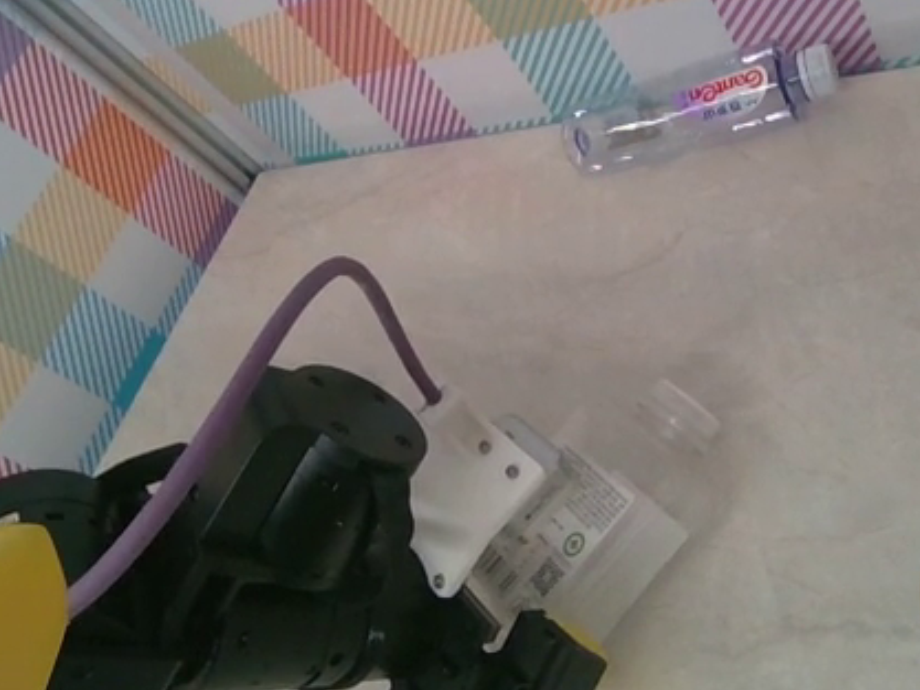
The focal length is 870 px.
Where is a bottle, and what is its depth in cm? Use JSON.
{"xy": [724, 98], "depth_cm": 54.4}
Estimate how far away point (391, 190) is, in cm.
78.7
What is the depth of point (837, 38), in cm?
56.2
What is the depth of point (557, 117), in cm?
73.5
